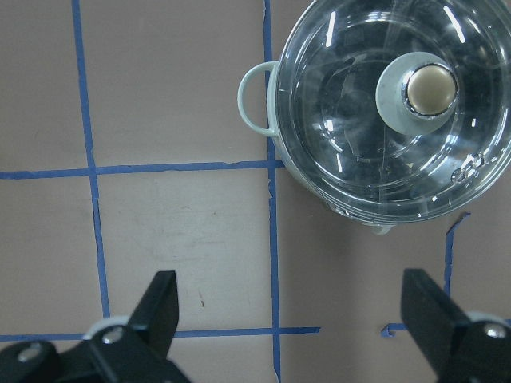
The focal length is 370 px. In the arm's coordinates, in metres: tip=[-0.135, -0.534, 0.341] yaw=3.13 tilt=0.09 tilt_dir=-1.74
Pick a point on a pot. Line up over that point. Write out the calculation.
Pot: pixel (319, 183)
Where the gripper would land: (273, 188)
Offset right in the image: about 0.043 m
Offset up in the image: about 0.019 m
Image right, in the arm's axes = (cos(yaw), sin(yaw)) = (cos(3.13), sin(3.13)) = (-1.000, 0.012)
Image up, in the arm's axes = (-sin(yaw), cos(yaw)) = (-0.012, -1.000)
Move = offset right * image right + offset up * image up = 0.043 * (-1.000, 0.012) + 0.019 * (-0.012, -1.000) = (-0.043, -0.018) m
Target = tip + move = (-0.135, -0.534) + (-0.043, -0.018) = (-0.178, -0.552) m
Distance to move = sqrt((-0.043)^2 + (-0.018)^2) = 0.047 m
Lined up to begin with (within 0.02 m)? 0.047 >= 0.02, so no
